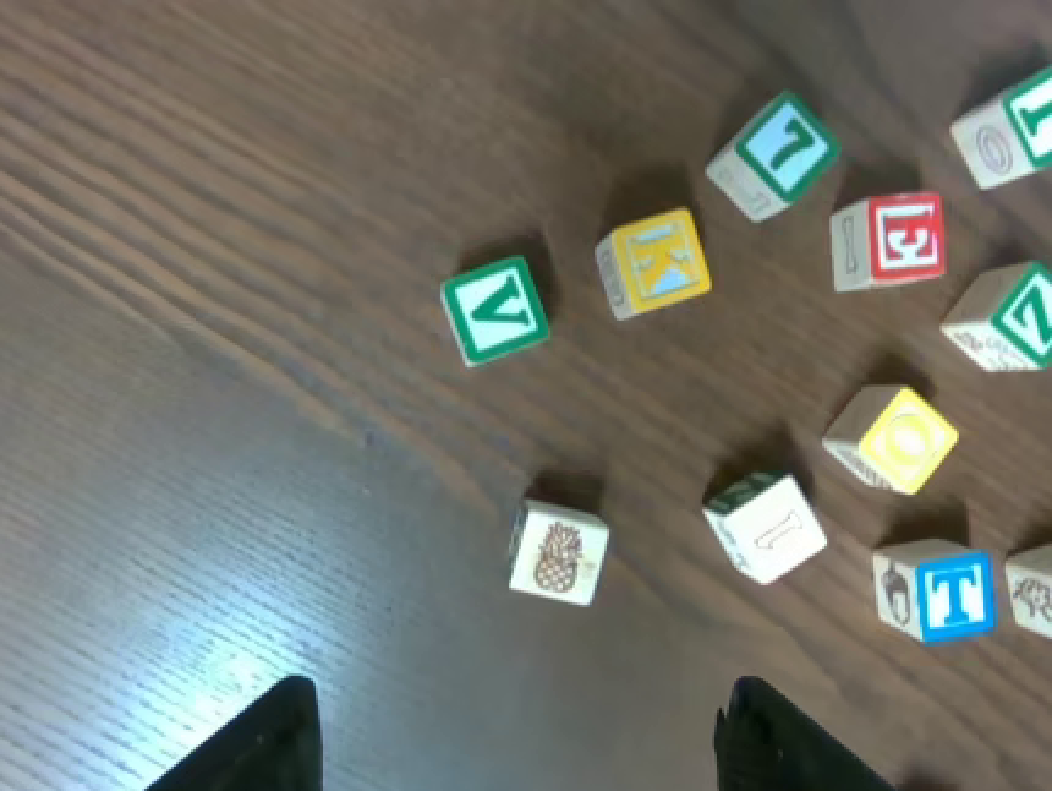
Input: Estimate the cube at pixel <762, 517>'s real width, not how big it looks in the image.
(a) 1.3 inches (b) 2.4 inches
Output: (a) 1.3 inches
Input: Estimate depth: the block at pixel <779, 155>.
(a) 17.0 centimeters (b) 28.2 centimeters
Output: (b) 28.2 centimeters
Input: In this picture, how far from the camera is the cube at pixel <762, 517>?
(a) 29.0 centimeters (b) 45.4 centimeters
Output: (a) 29.0 centimeters
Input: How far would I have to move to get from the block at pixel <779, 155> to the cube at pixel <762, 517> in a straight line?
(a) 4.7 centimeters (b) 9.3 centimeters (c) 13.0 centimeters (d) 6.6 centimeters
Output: (c) 13.0 centimeters
